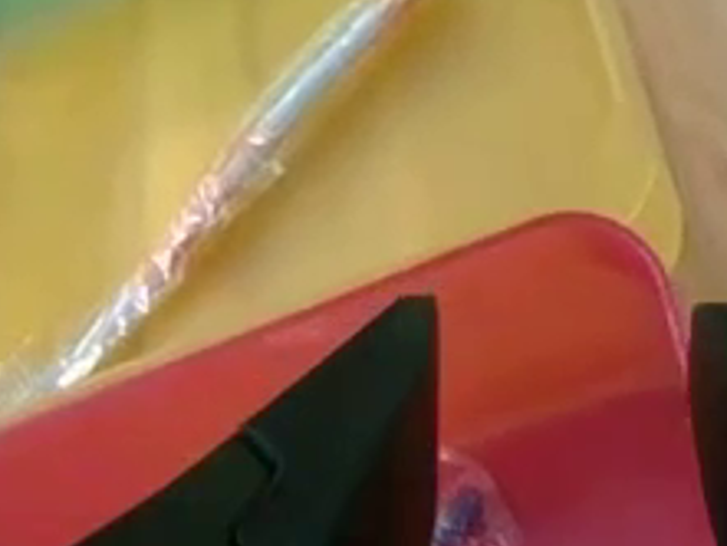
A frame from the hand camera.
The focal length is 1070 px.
range to the point at <577, 439>: 22.7 cm
depth reading for the point at <623, 123>: 24.8 cm
true distance the point at <577, 439> to the point at <416, 396>: 15.0 cm
